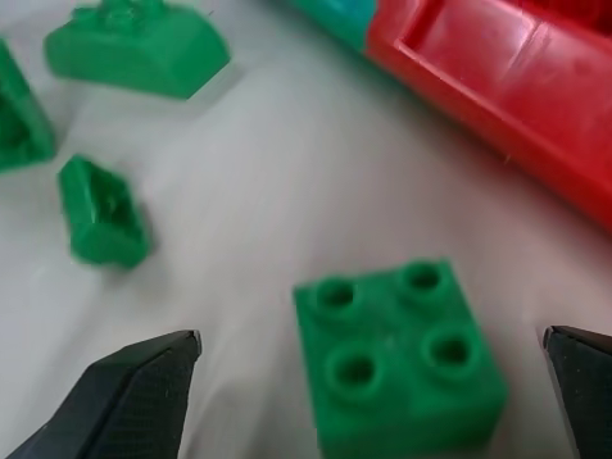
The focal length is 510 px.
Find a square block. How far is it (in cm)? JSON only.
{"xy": [398, 364], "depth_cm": 8.5}
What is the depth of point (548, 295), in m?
0.113
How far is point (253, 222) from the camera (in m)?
0.139
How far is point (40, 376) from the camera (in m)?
0.114
